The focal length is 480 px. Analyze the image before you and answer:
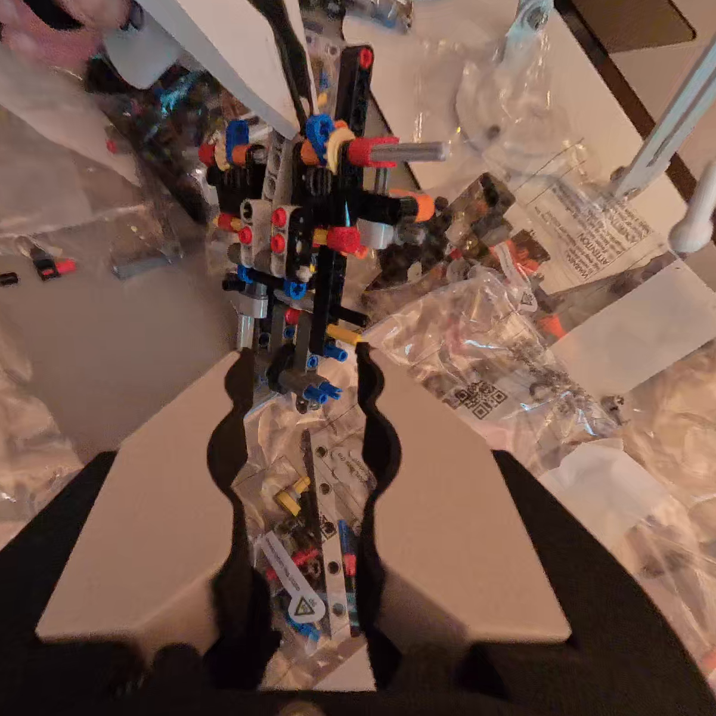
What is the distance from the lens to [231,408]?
0.10 metres

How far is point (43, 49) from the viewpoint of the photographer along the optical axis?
0.18m

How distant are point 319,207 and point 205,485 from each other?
0.326ft

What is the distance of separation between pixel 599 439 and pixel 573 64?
10.93 inches

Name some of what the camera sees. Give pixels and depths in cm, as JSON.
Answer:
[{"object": "assembly", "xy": [294, 235], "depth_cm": 15.2}]

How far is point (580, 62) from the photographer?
36.9cm

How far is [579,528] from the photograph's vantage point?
0.08 meters

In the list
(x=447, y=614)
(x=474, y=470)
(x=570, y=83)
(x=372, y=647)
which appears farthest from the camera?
(x=570, y=83)

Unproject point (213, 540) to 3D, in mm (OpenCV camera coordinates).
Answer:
(-23, 29, 70)

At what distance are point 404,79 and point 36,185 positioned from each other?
0.732ft

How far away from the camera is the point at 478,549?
2.91 inches

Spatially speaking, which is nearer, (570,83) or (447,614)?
(447,614)

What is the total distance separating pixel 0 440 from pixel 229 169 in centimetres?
13.9

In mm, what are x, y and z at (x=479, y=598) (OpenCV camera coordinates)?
(17, 34, 66)

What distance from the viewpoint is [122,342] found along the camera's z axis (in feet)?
0.69

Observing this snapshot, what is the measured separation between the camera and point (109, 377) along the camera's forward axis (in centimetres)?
20.2

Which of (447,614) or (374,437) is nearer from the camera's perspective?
(447,614)

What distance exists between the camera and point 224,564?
0.219 ft
